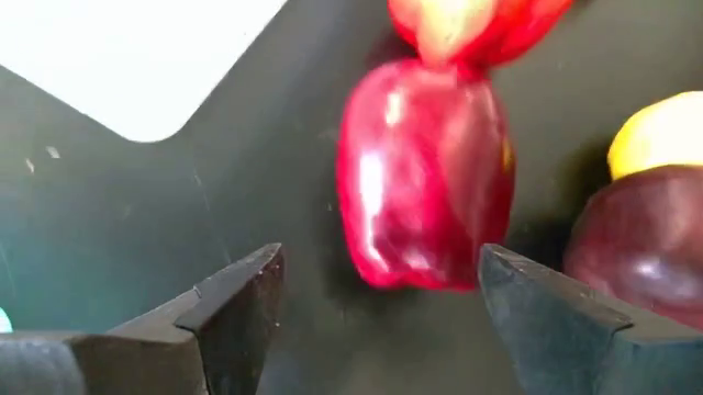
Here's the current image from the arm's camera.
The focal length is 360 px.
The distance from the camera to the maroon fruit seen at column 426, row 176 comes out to 4.8 inches.
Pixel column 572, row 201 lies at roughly 7.4 inches from the camera.
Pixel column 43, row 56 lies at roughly 6.7 inches from the camera.
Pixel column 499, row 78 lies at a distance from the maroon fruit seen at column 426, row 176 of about 4.5 inches.
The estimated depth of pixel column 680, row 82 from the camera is 8.6 inches.
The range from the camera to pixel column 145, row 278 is 6.0 inches.
